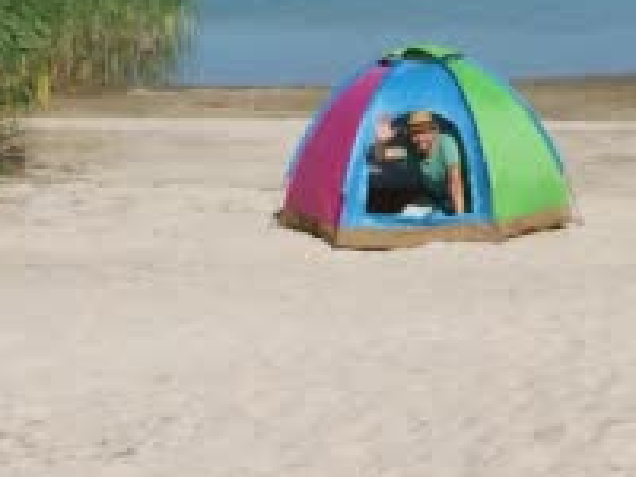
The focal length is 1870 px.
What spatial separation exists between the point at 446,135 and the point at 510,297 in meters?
2.19

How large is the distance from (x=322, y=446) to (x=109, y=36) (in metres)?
18.1

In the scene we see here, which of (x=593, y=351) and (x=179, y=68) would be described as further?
(x=179, y=68)

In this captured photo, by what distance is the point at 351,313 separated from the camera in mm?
9693

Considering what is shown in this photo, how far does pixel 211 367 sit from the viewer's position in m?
8.61

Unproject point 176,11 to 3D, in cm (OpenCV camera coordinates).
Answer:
(-202, -327, 2710)

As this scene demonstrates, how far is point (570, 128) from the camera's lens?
17.9m

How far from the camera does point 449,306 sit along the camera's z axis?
980cm

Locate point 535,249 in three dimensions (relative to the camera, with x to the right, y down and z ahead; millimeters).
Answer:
(1323, 68, 11323)

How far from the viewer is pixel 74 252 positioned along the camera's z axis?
11510 millimetres

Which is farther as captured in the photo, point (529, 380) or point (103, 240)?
point (103, 240)

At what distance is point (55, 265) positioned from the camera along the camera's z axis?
11083mm

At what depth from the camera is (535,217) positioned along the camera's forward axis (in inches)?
463

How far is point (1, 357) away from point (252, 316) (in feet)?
4.64

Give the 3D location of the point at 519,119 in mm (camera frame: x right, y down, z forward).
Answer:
(1296, -766, 11971)

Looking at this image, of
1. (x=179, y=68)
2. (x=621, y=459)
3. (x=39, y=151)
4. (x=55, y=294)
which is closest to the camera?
(x=621, y=459)

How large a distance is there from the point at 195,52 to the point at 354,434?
2281cm

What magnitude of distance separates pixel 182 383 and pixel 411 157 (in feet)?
12.9

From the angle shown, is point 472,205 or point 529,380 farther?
point 472,205

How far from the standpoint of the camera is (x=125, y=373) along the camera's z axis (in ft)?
27.9

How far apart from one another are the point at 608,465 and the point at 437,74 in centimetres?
549

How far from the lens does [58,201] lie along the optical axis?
13.3 m

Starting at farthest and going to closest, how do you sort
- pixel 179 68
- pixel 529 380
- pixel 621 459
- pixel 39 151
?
pixel 179 68 > pixel 39 151 > pixel 529 380 > pixel 621 459
